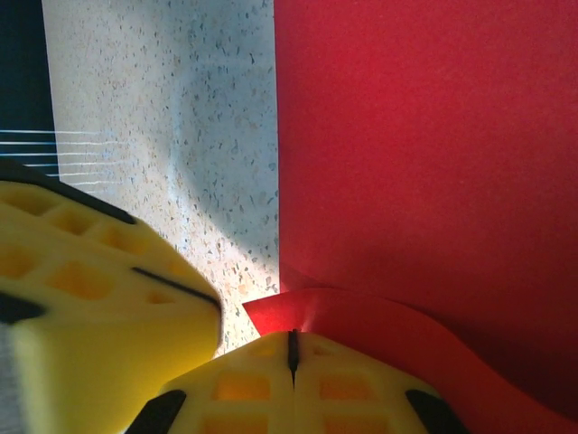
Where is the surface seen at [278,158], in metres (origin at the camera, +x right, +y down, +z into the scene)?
(-0.003, -0.017, 0.097)

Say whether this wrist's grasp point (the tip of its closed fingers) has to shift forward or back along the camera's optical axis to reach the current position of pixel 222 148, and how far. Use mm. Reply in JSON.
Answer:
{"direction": "forward", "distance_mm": 29}

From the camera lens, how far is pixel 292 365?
71 millimetres

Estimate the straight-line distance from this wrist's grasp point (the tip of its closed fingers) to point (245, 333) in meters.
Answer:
0.039

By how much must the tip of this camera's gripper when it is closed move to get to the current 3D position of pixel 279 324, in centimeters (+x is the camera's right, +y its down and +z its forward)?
(-0.5, -0.5, 0.9)

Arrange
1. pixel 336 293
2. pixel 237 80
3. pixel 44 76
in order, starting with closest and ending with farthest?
1. pixel 336 293
2. pixel 237 80
3. pixel 44 76

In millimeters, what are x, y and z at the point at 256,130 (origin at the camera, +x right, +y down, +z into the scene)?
(-10, -27, 104)

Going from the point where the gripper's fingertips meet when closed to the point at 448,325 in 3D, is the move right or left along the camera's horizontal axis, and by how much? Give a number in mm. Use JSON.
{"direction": "right", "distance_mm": 27}

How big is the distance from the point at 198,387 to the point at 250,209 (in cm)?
6.0

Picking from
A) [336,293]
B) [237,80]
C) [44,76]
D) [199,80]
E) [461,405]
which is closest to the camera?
[461,405]

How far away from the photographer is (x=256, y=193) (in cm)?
10.9

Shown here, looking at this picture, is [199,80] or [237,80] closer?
[237,80]

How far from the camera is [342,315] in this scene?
0.270 feet

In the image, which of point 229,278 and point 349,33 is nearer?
point 349,33

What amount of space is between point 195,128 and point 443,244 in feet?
0.348

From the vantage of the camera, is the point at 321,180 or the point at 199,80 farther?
the point at 199,80

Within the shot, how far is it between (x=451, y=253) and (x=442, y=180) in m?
0.013

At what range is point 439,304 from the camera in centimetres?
6.5

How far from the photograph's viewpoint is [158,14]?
0.152 meters

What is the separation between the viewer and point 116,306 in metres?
0.065

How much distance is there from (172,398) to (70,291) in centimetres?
2.8

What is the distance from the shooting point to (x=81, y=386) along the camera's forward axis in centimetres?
6.0

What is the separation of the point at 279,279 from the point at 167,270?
3.5 centimetres

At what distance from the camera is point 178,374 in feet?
0.251

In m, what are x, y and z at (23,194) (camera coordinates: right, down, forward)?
(-0.064, -0.006, 0.084)

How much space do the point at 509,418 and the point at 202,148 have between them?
0.119 m

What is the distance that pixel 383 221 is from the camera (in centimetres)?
7.3
